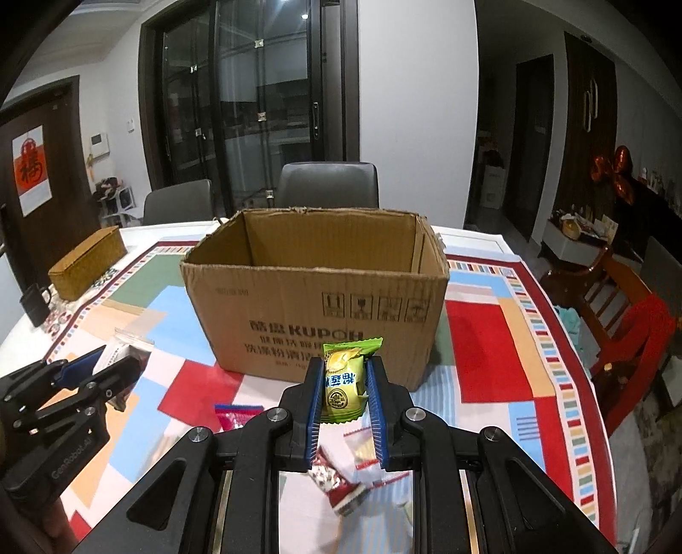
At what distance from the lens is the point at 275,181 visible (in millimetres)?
1516

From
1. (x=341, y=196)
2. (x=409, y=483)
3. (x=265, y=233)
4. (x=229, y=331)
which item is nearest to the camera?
(x=409, y=483)

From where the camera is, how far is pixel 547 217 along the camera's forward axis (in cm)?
185.7

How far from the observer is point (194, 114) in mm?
1271

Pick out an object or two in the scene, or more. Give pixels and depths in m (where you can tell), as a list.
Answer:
- clear wrapped snack [362,452]
- yellow-green snack packet [344,379]: 0.101 m
- red candy packet [235,416]: 0.214 m
- dark mug [36,303]
- cardboard box [316,294]: 0.199 m
- red-and-white snack [337,482]: 0.181 m

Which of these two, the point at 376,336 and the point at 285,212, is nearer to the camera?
the point at 376,336

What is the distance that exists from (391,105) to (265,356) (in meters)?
1.29

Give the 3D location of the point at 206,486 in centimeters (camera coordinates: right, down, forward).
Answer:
(-3.5, 4.8, 4.6)

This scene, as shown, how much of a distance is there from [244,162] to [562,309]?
1786mm

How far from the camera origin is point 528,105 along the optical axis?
6.153 ft

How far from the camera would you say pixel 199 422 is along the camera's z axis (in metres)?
0.23

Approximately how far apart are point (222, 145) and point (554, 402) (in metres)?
1.91

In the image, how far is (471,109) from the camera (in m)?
0.95

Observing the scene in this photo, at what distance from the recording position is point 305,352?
24.3 centimetres

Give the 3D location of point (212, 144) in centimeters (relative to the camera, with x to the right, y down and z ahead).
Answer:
(-89.1, -100.6, 140.6)

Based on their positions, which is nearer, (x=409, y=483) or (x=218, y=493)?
(x=218, y=493)

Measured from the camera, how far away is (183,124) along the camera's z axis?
1.32 meters

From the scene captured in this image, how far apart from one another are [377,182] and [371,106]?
0.56m
